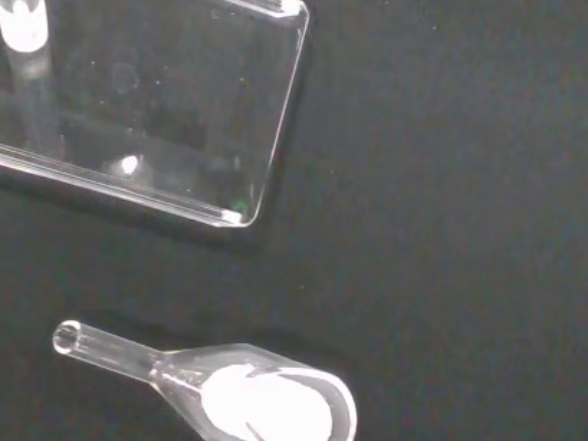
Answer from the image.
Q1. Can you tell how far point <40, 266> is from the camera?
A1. About 12.1 inches.

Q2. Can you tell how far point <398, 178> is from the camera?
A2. About 13.6 inches.

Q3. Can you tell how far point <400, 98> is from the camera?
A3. About 13.9 inches.

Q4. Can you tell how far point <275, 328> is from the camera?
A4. About 12.6 inches.

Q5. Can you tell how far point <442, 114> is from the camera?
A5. About 14.0 inches.

